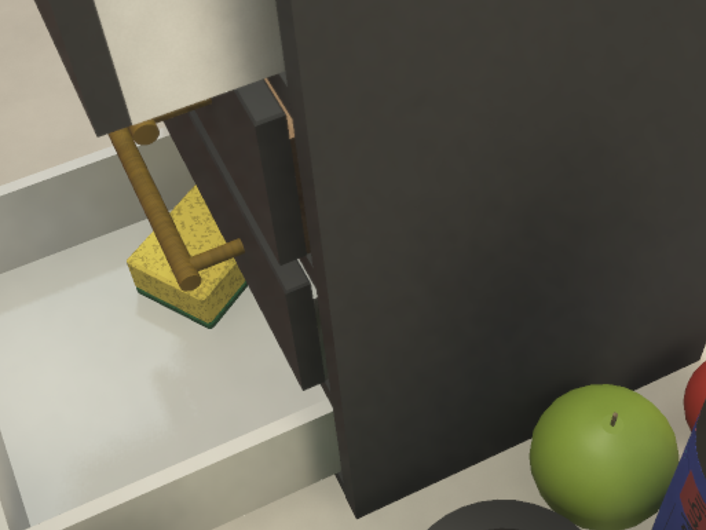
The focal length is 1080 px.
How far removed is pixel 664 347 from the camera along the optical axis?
2.021ft

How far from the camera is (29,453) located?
2.037ft

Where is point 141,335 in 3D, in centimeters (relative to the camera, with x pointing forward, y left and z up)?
(66.7, 13.0, -4.3)

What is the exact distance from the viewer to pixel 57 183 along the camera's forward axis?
66.7 cm

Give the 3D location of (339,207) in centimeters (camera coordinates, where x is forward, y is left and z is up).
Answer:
(39.5, 0.5, 2.1)

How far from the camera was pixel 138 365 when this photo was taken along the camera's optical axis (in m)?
0.653

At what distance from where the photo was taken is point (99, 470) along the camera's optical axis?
0.612 m

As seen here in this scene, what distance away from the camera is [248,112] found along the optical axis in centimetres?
38.2

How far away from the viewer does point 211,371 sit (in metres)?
0.648

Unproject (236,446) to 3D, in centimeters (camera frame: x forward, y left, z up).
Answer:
(54.3, 5.9, -9.1)

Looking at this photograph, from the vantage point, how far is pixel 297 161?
0.404 metres

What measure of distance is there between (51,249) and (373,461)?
27.7cm

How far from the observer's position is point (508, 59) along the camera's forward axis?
1.236 feet
